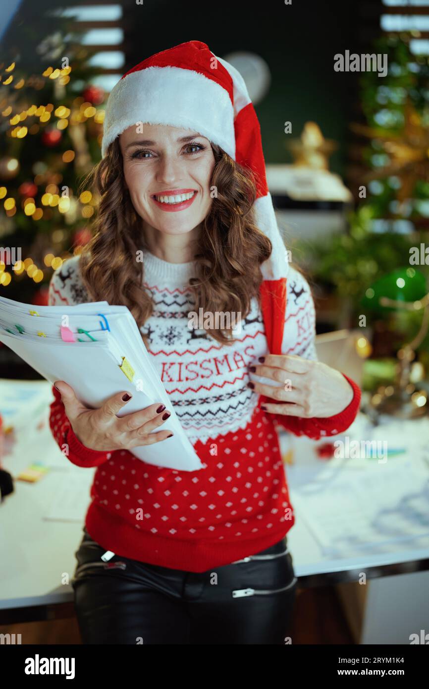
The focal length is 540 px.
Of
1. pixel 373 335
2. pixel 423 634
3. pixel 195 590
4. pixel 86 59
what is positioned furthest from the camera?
pixel 86 59

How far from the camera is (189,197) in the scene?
1002 millimetres

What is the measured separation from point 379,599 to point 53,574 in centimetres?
81

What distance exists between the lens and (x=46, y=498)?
140 cm

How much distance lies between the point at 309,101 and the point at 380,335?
3.24 metres

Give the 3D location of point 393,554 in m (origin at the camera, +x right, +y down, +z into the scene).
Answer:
(0.40, 0.48, 1.23)

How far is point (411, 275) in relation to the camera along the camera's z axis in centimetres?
159

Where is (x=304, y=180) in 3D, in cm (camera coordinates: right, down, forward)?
(60, -108, 358)

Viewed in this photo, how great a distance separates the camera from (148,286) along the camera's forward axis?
3.69 ft

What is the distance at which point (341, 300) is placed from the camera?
3.70 m

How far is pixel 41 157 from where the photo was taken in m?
2.92

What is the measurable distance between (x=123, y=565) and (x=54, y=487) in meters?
0.44

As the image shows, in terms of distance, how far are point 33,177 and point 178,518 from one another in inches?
93.9

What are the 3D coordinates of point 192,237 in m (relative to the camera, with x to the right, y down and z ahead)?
(-0.04, -0.22, 1.11)

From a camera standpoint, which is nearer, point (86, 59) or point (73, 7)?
point (73, 7)

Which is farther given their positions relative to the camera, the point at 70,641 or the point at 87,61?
the point at 87,61

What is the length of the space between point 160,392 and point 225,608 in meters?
0.46

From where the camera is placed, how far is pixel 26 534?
1.27 m

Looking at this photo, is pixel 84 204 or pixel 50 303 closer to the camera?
pixel 50 303

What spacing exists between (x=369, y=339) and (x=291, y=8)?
12.3 feet

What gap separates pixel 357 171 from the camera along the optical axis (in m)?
4.64

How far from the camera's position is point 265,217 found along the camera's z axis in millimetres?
1030

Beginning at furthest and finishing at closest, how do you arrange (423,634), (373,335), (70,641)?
(373,335), (70,641), (423,634)
